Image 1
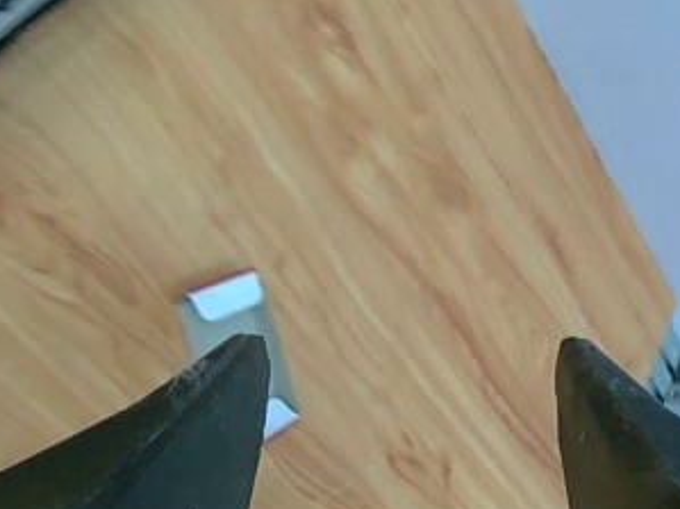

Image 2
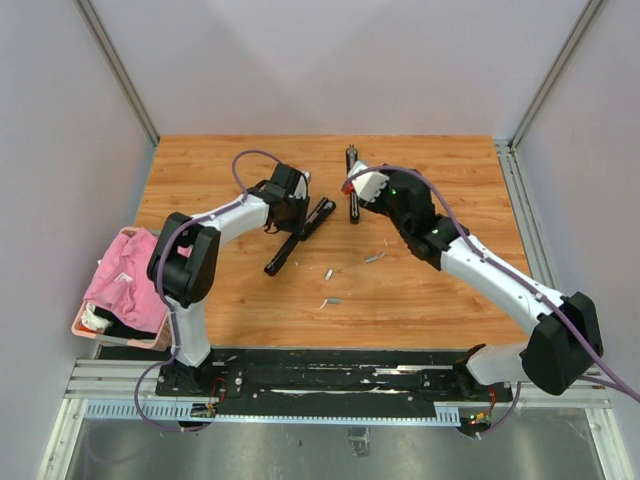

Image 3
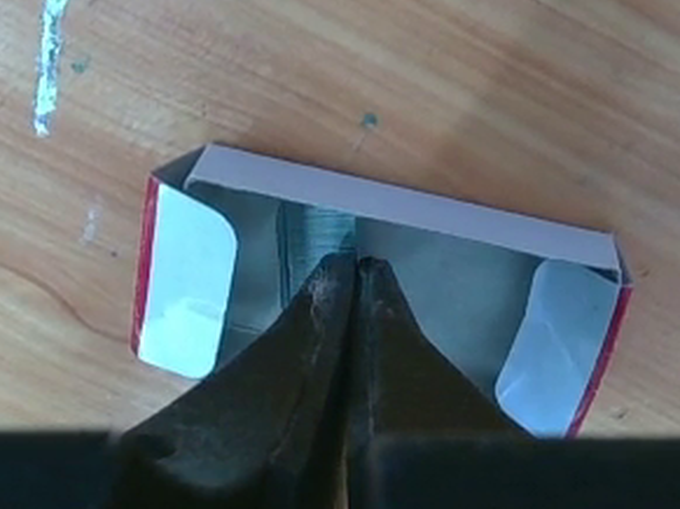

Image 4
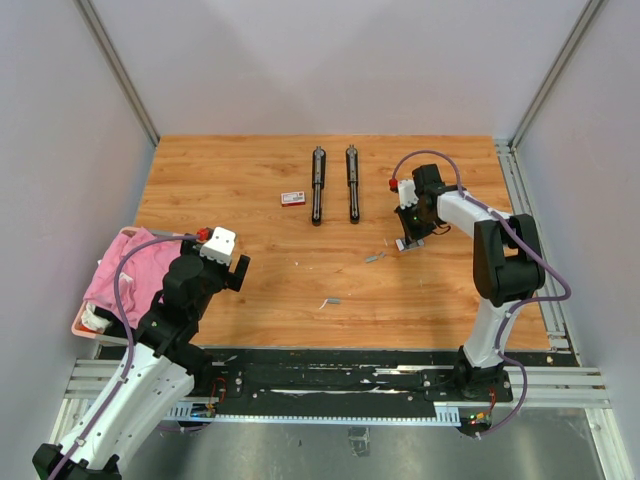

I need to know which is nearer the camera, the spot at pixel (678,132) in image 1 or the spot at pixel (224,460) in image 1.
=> Looks like the spot at pixel (224,460) in image 1.
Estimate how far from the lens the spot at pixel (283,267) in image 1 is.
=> I'd estimate 0.430 metres.
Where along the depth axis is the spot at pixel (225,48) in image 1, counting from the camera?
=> 0.417 metres.
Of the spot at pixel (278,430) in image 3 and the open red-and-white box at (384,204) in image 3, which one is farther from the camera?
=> The open red-and-white box at (384,204) in image 3, by depth.
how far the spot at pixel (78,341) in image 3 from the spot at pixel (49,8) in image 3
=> Just about 0.065 metres.
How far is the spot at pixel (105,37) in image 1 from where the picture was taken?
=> 0.378 metres or so.
